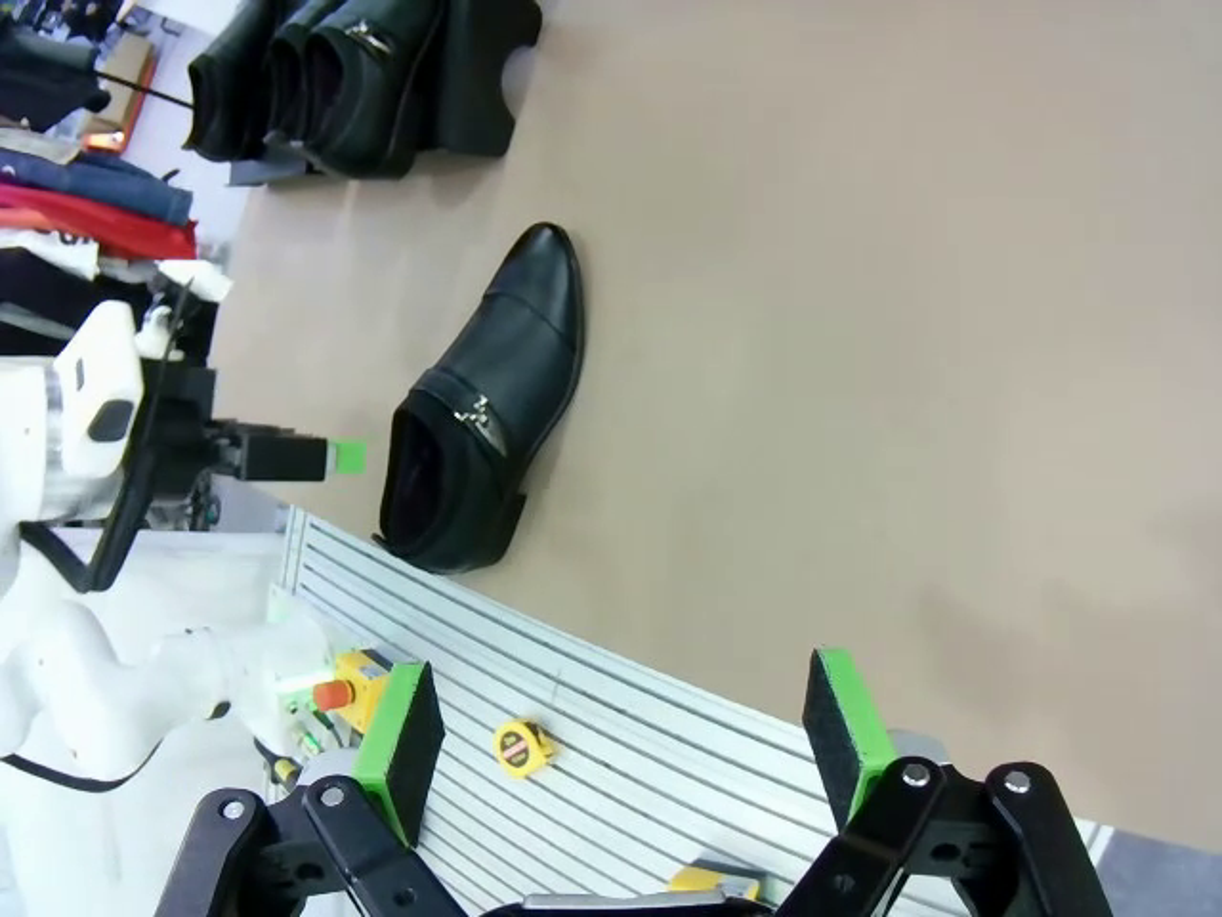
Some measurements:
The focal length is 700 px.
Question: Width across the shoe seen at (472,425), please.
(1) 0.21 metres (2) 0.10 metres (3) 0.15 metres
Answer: (2)

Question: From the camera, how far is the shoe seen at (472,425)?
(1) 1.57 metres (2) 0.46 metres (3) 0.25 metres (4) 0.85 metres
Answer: (2)

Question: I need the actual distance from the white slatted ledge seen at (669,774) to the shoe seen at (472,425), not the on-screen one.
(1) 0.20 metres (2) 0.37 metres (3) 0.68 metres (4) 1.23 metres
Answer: (2)

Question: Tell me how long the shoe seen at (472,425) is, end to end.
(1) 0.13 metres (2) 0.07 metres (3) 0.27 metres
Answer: (3)

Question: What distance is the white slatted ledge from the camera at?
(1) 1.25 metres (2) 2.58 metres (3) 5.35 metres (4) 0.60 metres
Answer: (4)

